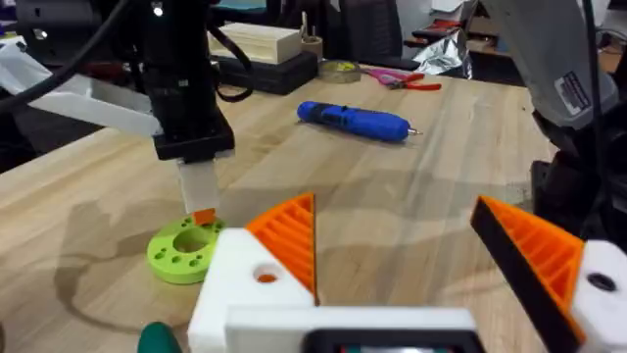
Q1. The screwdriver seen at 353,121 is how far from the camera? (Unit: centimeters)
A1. About 60.9 centimeters from the camera.

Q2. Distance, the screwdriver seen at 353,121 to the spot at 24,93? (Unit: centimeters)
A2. approx 47.3 centimeters

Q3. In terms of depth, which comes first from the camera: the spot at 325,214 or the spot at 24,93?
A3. The closer one is the spot at 24,93.

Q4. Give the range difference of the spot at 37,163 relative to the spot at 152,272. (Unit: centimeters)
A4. Roughly 17.6 centimeters farther from the camera.

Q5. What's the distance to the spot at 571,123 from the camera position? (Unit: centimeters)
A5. Approximately 36.1 centimeters.

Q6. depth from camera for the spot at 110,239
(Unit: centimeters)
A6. Approximately 40.7 centimeters.

